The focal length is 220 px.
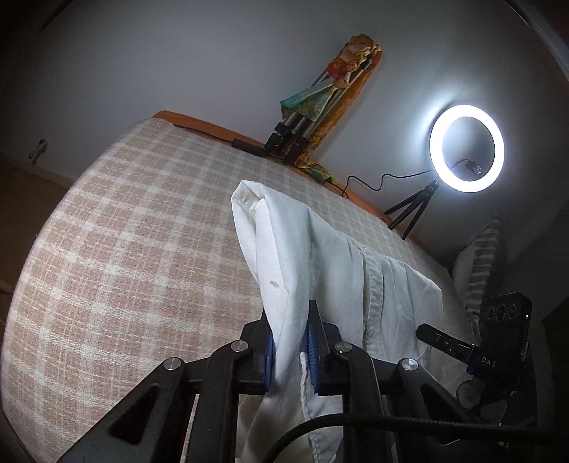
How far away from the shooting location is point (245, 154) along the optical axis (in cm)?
38.0

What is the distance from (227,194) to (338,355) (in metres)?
0.256

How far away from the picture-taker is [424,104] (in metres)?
0.369

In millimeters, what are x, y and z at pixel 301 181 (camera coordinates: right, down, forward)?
(31, -128, 425)

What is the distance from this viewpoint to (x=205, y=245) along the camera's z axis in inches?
8.63

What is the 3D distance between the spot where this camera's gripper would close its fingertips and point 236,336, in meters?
0.082

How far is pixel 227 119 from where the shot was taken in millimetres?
408

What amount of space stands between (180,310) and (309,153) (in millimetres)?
401

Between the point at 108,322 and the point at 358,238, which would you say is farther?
the point at 358,238

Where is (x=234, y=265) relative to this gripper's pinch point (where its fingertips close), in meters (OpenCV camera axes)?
(-0.054, -0.014, 0.095)

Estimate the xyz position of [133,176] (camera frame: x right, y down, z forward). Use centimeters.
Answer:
(-19.1, -8.7, 21.4)

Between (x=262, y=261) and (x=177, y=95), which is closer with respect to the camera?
(x=262, y=261)

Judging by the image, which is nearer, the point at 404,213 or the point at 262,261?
the point at 262,261

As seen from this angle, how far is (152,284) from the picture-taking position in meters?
0.161

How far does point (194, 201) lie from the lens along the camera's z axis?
0.245m

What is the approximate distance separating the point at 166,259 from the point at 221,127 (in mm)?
356

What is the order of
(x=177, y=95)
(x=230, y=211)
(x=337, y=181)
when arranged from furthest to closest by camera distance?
(x=337, y=181), (x=177, y=95), (x=230, y=211)

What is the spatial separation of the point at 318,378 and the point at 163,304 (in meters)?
0.144

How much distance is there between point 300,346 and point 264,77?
1.503 ft

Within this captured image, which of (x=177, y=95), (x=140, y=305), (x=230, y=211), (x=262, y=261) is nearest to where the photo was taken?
(x=262, y=261)

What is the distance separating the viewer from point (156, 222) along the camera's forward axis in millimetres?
199

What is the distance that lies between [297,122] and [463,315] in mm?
910

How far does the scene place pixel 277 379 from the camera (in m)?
0.087

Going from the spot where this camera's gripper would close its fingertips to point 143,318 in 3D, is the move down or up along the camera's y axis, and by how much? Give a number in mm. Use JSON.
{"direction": "down", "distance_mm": 24}

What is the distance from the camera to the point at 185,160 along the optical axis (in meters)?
0.284

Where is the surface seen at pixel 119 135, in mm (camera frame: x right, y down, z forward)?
(-420, -279, 378)

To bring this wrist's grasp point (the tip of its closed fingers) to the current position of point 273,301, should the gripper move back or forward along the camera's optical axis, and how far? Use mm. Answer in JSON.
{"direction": "back", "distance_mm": 23}
